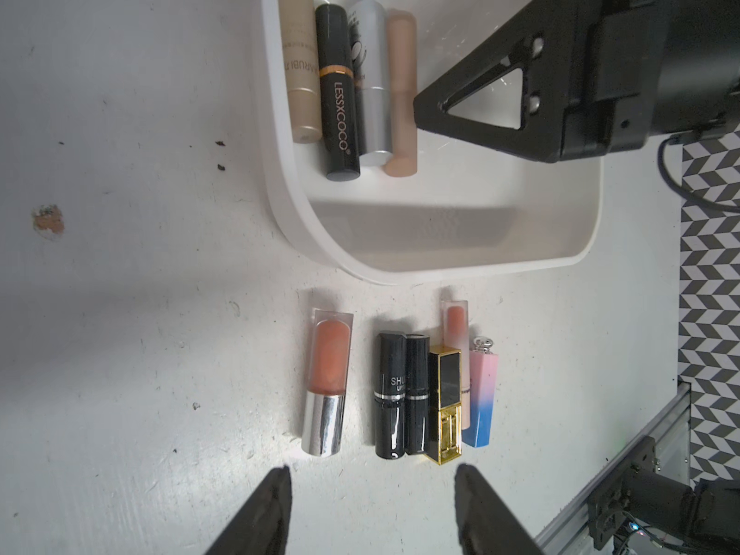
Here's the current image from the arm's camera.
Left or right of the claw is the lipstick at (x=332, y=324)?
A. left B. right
A.
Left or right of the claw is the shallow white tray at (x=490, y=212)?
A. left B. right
B.
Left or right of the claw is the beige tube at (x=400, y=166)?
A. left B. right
B.
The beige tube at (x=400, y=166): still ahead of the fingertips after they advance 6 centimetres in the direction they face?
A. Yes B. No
A.
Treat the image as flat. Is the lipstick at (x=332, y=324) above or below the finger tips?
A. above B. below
A.
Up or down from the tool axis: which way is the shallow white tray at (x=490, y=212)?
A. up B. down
A.
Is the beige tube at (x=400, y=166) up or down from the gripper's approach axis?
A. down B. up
B.
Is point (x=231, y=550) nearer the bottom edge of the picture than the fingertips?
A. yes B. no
A.
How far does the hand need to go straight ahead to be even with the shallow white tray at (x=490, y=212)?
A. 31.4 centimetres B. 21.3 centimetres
B.
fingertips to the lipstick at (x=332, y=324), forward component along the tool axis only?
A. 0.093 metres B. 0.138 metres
A.
